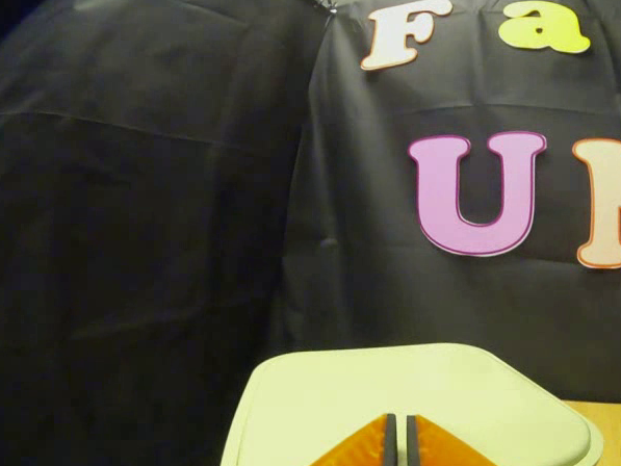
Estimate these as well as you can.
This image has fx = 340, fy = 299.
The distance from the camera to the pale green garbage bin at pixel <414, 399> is 6.4 inches.
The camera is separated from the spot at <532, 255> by 20.2 inches.
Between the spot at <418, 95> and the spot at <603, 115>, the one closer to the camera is the spot at <603, 115>.
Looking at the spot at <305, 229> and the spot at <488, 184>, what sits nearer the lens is the spot at <488, 184>.
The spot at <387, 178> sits 28.4 inches from the camera.
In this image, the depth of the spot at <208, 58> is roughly 23.0 inches.
